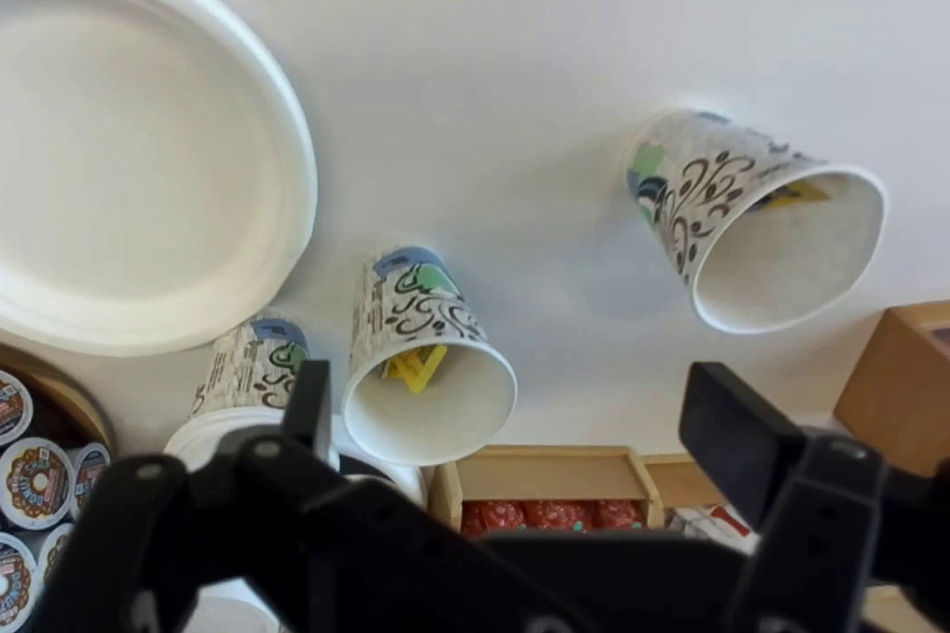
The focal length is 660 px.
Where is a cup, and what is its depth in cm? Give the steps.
Location: (740, 186)
Endpoints: (706, 323), (774, 140)
Size in pixels = sqrt((774 - 706)**2 + (323 - 140)**2) = 195 px
Real size ~ 8.8 cm
Distance = focal length * real size / size in pixels = 660 * 8.8 / 195 = 29.8 cm
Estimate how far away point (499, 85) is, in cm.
34.7
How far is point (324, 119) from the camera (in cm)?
34.9
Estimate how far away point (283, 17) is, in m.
0.315
